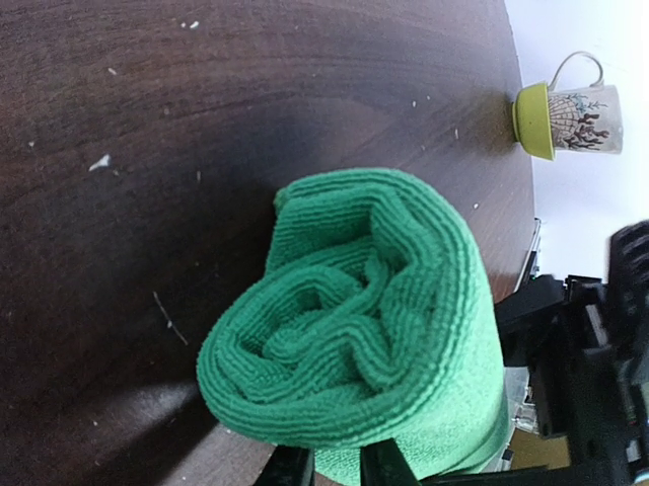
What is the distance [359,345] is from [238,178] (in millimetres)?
60

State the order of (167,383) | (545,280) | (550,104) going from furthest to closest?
(550,104) > (545,280) > (167,383)

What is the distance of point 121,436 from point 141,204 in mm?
63

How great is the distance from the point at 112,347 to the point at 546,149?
0.467 m

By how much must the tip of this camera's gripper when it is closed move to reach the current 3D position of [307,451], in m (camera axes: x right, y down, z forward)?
(-0.007, -0.004, -0.018)

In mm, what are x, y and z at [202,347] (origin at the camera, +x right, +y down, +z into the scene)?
(-36, 26, 86)

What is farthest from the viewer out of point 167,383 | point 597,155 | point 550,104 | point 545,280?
point 597,155

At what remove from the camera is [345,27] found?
0.126m

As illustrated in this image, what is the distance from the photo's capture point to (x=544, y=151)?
0.371 m

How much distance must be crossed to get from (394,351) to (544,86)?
439 millimetres

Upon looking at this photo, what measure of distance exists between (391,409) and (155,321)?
0.205 ft

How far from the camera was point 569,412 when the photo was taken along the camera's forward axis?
13.3 centimetres

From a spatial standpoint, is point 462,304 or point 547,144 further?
point 547,144

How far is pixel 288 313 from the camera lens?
3.39 inches

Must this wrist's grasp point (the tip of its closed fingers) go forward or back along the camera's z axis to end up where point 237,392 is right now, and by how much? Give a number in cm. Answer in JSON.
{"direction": "back", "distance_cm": 1.8}

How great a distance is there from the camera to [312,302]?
0.087 meters

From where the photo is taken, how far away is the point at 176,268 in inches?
3.33

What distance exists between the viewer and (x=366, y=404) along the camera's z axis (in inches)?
2.47

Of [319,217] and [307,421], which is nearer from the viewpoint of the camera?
[307,421]

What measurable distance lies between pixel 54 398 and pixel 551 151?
48.6 centimetres

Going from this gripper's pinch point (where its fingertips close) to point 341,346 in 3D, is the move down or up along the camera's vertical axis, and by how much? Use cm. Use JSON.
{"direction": "up", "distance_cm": 3.3}

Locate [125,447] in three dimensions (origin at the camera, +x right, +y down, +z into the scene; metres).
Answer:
(-0.058, 0.054, 0.072)

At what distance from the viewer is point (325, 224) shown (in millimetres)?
88

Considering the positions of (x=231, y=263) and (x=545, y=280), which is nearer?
(x=231, y=263)

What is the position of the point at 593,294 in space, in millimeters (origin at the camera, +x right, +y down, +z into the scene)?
(133, 21, 138)

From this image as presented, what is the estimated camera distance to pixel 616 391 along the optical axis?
10.2 cm

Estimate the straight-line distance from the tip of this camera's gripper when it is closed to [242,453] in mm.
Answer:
39
